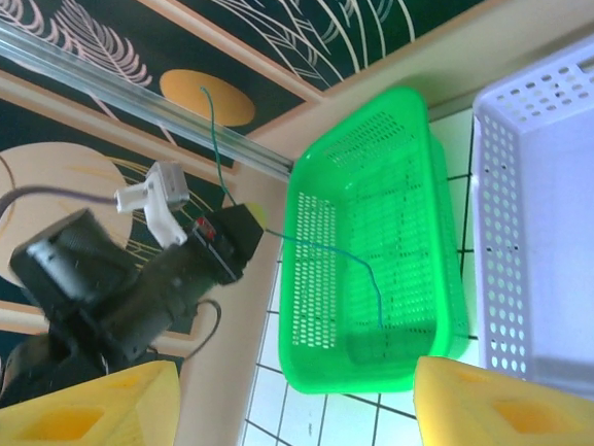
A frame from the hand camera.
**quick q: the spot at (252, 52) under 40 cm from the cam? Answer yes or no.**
no

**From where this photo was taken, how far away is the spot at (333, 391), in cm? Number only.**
46.0

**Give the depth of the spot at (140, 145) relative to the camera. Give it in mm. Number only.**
763

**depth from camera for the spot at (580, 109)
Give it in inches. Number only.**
16.8

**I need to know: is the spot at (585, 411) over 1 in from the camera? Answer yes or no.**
yes

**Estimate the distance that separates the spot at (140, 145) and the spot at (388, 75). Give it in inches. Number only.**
18.4

